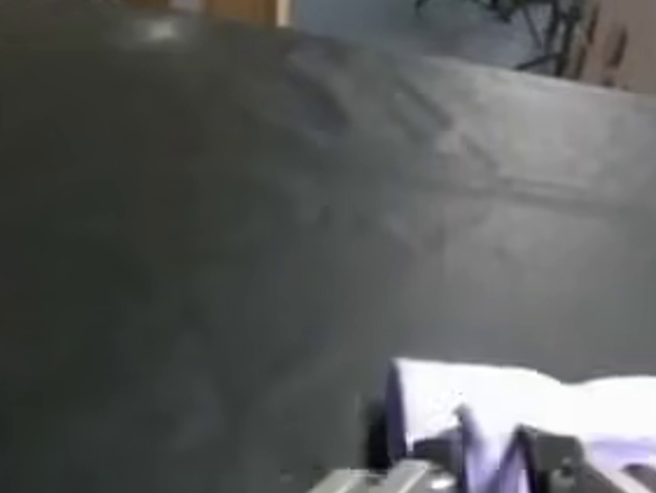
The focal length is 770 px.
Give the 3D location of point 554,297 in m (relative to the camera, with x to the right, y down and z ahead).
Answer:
(0.110, 0.025, 0.361)

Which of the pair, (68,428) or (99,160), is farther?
(99,160)

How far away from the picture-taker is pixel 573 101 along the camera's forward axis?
1.835 feet

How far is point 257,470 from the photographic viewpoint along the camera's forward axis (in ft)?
0.874

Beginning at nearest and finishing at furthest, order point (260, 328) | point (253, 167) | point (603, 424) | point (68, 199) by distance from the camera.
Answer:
point (603, 424) → point (260, 328) → point (68, 199) → point (253, 167)

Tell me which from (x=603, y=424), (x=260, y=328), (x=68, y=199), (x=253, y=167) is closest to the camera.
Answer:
(x=603, y=424)

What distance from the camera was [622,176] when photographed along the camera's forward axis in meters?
0.472

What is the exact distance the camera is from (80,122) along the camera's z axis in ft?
1.491

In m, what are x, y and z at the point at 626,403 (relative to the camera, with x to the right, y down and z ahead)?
(0.110, 0.058, 0.267)

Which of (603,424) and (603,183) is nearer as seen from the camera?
(603,424)

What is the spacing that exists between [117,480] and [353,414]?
0.083 m

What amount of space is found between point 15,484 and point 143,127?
24.5cm

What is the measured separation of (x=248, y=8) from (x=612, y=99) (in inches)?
27.01

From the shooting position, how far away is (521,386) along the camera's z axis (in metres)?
0.270

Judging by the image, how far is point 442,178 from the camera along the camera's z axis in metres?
0.445

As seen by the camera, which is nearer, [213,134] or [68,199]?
[68,199]

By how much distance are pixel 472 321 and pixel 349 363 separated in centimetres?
6.4

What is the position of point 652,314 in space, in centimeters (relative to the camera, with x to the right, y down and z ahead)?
(16.0, 3.3, 35.8)

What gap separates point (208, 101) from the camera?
494mm

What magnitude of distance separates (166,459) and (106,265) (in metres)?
0.112

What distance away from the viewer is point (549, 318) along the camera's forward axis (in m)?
0.347

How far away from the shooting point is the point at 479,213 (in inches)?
16.43

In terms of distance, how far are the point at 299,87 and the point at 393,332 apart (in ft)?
0.809
